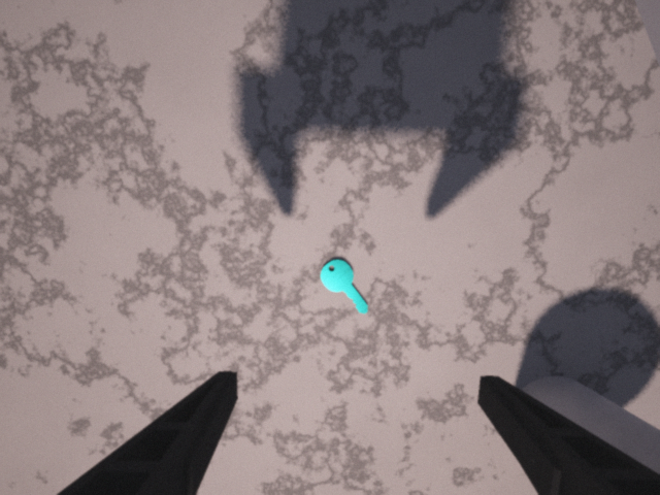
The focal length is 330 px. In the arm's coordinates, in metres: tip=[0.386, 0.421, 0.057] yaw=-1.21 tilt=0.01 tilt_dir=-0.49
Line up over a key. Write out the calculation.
Key: pixel (342, 282)
Going straight down, the gripper lands at: (342, 289)
Gap right in the image ≈ 0.000 m
Gap up in the image ≈ 0.004 m
Image right, in the arm's axes = (cos(yaw), sin(yaw)) = (cos(-1.21), sin(-1.21)) = (0.353, -0.936)
Image up, in the arm's axes = (-sin(yaw), cos(yaw)) = (0.936, 0.353)
Move = gap right * image right + gap up * image up = 0.000 * (0.353, -0.936) + 0.004 * (0.936, 0.353) = (0.004, 0.001) m
Target = tip + move = (0.386, 0.421) + (0.004, 0.001) = (0.390, 0.422) m
Distance to move = sqrt(0.004^2 + 0.001^2) = 0.004 m
Lined up already (within 0.02 m)? 0.004 < 0.02, so yes
